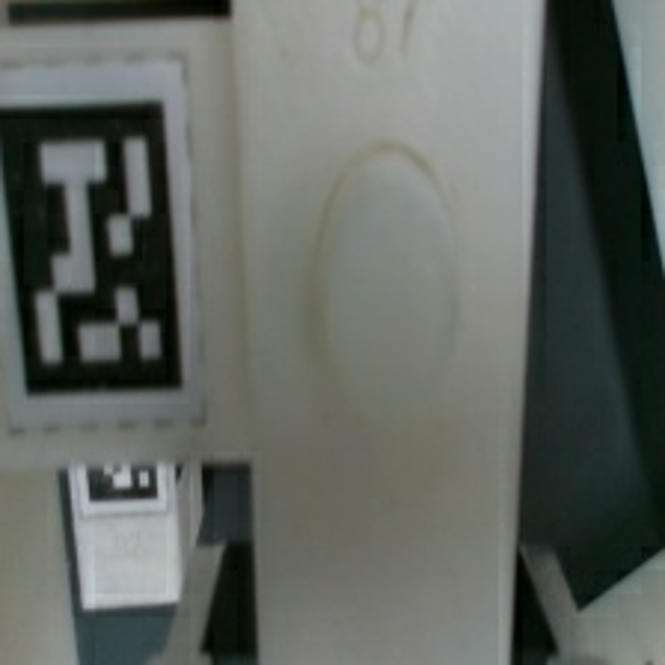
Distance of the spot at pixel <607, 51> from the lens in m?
That's 0.150 metres.

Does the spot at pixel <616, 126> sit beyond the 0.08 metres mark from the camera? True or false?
true

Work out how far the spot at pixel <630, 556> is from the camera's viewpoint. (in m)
0.179 metres.

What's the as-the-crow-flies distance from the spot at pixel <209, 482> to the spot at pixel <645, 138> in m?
About 0.154 metres apart.

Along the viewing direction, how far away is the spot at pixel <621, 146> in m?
Looks like 0.155 metres.

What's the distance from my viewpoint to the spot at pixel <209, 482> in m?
Depth: 0.157 metres.

